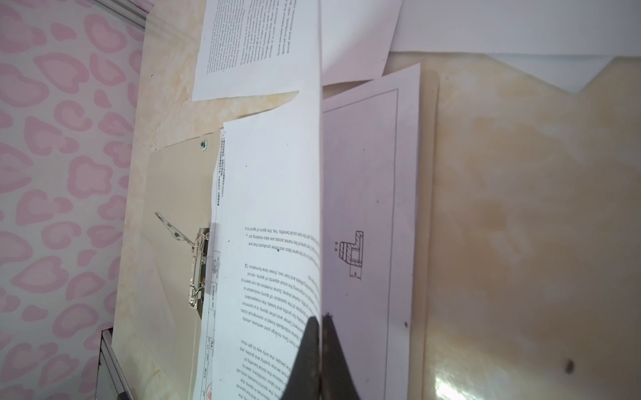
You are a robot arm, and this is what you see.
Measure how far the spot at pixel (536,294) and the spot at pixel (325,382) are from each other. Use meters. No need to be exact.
About 0.10 meters, straight-line.

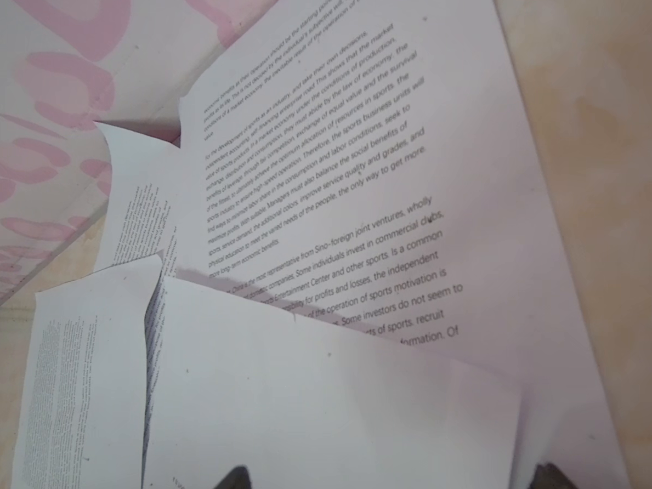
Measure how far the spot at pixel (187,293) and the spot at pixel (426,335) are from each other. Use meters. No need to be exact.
About 0.17 meters, straight-line.

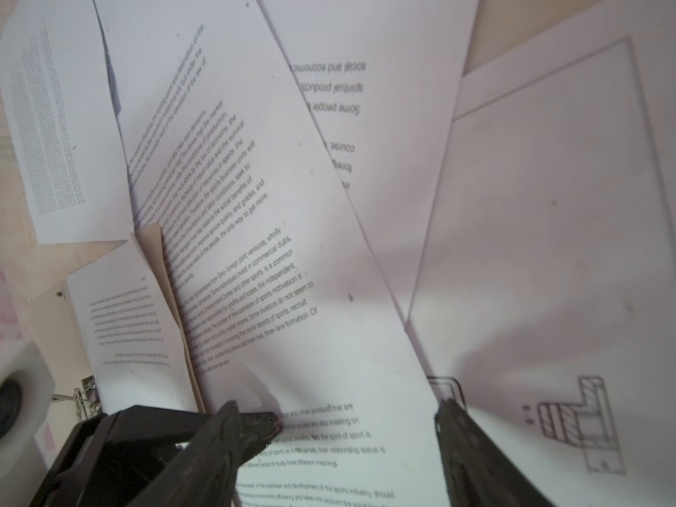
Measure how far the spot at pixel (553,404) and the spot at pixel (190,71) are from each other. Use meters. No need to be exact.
About 0.21 meters, straight-line.

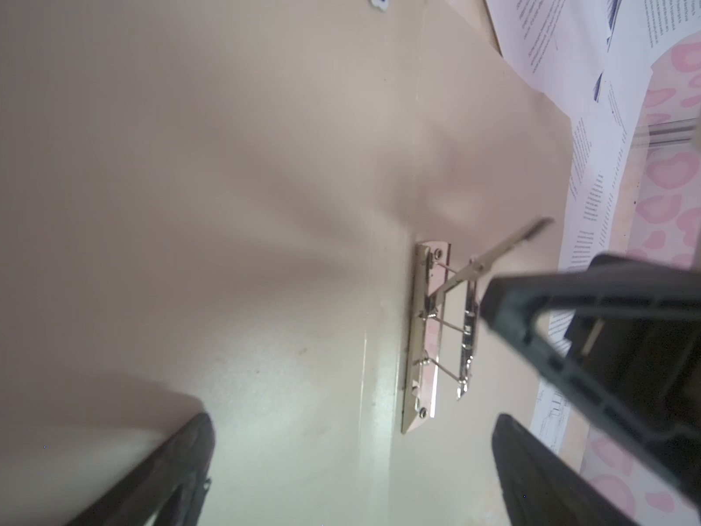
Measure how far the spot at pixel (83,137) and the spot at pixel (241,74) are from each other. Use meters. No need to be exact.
About 0.04 meters, straight-line.

